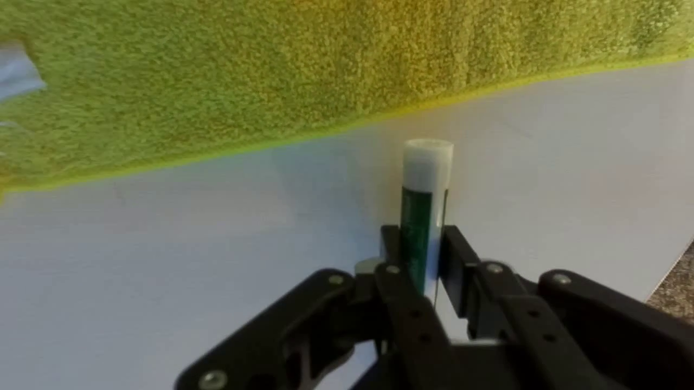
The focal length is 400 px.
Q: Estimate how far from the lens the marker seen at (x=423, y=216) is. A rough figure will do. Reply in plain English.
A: Approximately 149 millimeters.
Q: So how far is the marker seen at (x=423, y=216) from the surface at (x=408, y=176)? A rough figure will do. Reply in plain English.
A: Looks like 16 millimeters.
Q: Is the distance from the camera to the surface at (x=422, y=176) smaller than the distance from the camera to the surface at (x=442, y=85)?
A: yes
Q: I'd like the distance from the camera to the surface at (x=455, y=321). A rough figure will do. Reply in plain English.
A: The camera is 192 millimeters from the surface at (x=455, y=321).
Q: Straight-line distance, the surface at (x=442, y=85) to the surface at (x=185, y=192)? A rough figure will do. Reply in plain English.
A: Estimated: 119 millimeters.
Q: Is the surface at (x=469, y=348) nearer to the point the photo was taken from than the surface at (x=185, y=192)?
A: yes
